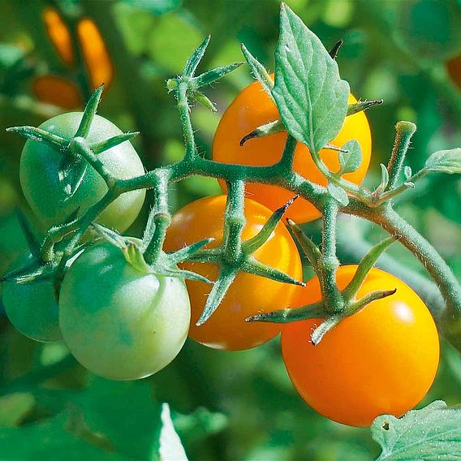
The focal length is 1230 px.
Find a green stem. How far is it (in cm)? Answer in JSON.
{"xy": [329, 260], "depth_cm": 20.7}
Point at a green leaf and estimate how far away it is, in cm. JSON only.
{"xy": [308, 84], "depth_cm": 20.3}
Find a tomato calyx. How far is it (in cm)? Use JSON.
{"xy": [325, 303], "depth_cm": 21.3}
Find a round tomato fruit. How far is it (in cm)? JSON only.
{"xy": [364, 353], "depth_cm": 21.6}
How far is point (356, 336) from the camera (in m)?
0.22
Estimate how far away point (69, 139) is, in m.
0.21
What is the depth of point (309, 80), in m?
0.20
